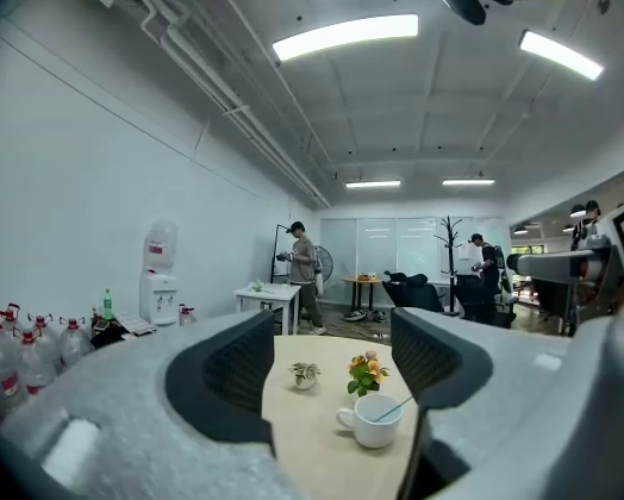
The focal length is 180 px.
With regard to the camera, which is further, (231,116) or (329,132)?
(329,132)

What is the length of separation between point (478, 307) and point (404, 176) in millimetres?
4121

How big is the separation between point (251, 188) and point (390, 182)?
272.1 cm

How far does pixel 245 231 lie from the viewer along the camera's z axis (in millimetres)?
2813

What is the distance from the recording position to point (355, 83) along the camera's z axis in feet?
6.599

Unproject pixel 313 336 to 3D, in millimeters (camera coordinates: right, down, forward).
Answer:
(2, 451, 913)

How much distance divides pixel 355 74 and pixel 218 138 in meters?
2.177

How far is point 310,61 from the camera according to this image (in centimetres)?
170.9

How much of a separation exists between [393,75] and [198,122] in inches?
109.01

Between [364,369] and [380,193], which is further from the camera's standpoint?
[380,193]

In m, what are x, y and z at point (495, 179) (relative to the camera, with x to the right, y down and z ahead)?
(5.284, -1.914, 3.348)

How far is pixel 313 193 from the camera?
4227 mm

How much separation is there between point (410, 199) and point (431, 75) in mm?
3268

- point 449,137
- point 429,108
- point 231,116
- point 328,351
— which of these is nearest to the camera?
point 328,351

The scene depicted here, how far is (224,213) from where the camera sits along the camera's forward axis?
7.830 ft

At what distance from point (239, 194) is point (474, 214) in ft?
18.296

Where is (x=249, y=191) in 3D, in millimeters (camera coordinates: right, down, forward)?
(-1040, -940, 2810)

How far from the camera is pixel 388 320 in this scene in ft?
10.687

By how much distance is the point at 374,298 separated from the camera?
432.8 cm

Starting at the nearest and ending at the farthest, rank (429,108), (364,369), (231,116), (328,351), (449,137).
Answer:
(364,369), (328,351), (231,116), (429,108), (449,137)

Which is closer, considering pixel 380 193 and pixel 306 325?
pixel 306 325

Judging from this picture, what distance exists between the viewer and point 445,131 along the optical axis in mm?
2546

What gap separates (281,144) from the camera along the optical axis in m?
3.146
